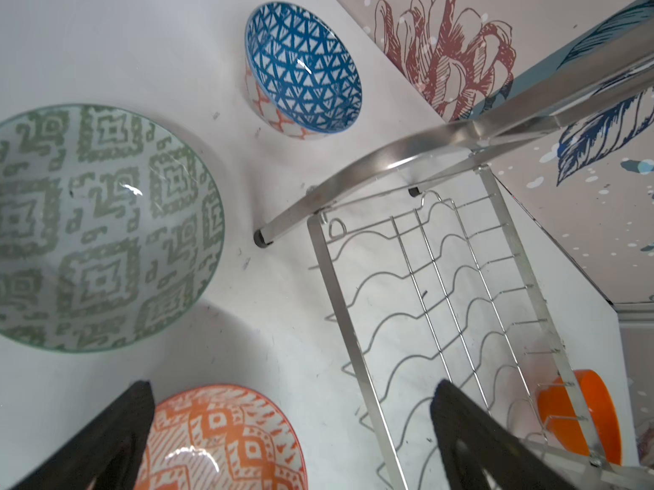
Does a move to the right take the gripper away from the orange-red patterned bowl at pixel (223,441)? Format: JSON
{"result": true}

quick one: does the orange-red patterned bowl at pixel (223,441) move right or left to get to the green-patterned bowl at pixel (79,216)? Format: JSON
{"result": "left"}

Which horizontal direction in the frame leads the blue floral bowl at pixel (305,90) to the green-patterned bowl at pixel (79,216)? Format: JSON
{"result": "left"}

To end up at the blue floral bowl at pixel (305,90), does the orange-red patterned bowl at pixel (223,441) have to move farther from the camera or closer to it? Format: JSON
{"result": "farther"}

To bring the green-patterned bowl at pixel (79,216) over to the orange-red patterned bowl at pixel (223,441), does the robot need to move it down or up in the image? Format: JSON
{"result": "down"}

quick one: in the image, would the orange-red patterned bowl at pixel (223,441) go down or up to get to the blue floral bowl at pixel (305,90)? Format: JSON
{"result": "up"}

